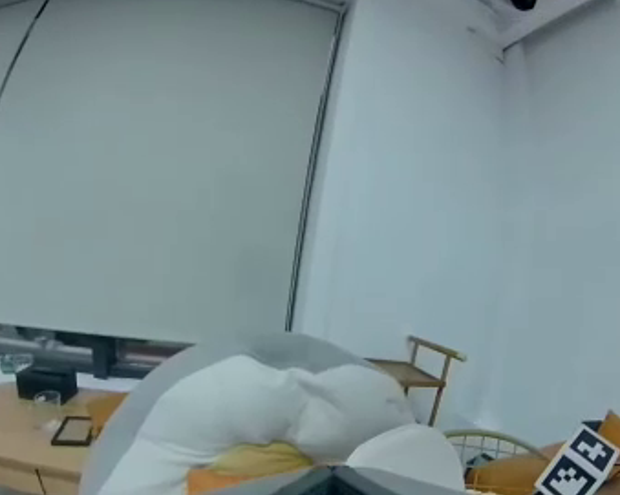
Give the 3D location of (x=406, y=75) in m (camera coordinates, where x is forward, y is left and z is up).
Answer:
(1.333, -0.468, 0.901)

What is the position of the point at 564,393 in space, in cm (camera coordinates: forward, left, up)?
(80.9, -113.0, -56.7)

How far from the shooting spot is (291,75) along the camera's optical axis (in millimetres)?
1395

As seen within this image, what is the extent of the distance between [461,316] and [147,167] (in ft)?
5.523

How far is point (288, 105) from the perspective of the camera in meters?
1.375

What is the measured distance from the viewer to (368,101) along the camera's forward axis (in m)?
1.266

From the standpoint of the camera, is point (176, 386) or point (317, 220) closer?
point (176, 386)

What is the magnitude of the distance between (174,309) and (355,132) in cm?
111.9

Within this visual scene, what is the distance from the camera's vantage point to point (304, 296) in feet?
3.770

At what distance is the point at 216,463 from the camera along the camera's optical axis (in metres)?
0.398

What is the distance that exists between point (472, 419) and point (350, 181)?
4.718 feet

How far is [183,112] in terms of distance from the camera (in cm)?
125.7

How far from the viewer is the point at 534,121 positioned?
131.3 cm

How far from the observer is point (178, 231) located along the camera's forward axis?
119.9cm

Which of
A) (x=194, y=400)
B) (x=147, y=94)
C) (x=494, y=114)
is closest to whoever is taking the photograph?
(x=194, y=400)

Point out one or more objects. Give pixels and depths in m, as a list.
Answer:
- white beanbag (225, 417): 0.422 m

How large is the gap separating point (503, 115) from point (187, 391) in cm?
207.3

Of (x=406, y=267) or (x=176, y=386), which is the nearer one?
(x=176, y=386)
